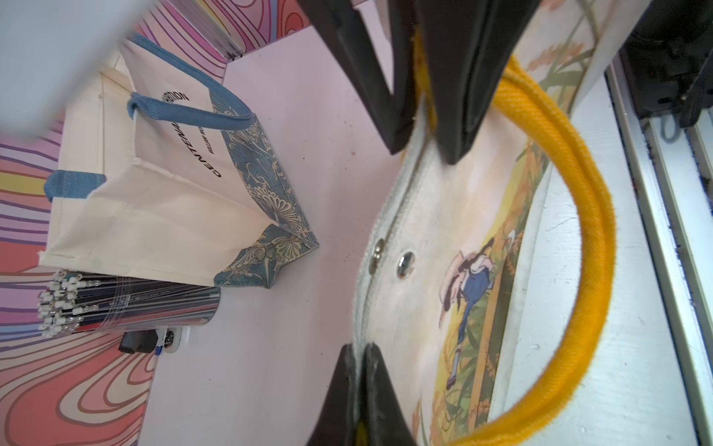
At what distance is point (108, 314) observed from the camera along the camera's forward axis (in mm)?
307

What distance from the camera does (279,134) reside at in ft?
1.609

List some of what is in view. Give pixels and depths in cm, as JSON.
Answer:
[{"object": "yellow handles", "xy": [589, 200], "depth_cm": 11.0}, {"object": "canvas bag", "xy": [435, 215], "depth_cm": 11.3}]

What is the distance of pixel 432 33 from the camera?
0.225ft

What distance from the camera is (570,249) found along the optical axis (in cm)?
26.2

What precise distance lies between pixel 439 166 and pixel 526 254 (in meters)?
0.236

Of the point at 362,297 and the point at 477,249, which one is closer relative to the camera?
the point at 362,297

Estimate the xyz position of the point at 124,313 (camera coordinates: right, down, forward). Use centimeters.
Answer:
(-30.2, 11.3, 32.1)

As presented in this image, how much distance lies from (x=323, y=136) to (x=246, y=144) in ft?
0.461

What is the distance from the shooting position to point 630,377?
222mm

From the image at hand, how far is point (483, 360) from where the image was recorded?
0.242 metres

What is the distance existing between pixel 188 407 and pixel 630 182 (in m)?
0.663

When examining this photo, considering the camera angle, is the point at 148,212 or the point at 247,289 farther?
the point at 247,289

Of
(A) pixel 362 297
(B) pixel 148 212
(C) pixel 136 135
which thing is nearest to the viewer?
(A) pixel 362 297

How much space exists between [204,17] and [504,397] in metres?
0.886

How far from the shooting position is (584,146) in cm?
10.6

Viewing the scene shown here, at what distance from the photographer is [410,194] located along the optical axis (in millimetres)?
95

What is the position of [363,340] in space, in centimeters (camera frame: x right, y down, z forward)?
(0.2, 4.0, 8.8)
